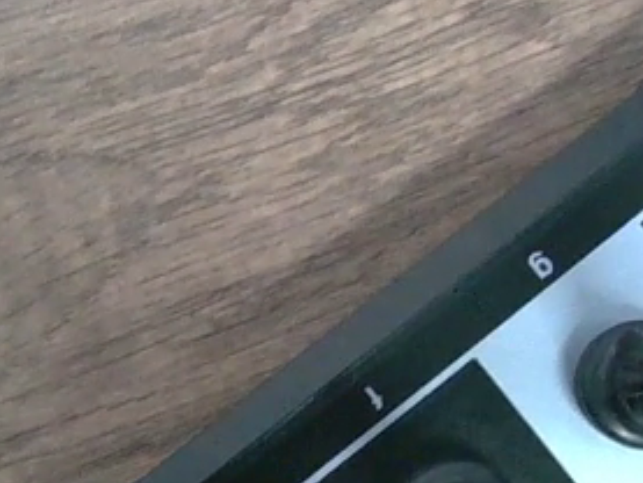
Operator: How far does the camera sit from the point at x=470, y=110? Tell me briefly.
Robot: In camera coordinates, the point at x=470, y=110 has a depth of 15.6 centimetres.
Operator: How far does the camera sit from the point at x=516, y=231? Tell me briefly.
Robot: In camera coordinates, the point at x=516, y=231 has a depth of 13.6 centimetres.
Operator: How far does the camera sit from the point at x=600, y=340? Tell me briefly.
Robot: In camera coordinates, the point at x=600, y=340 has a depth of 13.1 centimetres.
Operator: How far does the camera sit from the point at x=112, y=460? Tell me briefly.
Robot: In camera coordinates, the point at x=112, y=460 has a depth of 14.2 centimetres.
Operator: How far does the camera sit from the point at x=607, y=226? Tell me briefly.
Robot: In camera coordinates, the point at x=607, y=226 has a depth of 13.7 centimetres.
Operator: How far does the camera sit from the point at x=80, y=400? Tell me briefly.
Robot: In camera coordinates, the point at x=80, y=400 has a depth of 14.3 centimetres.
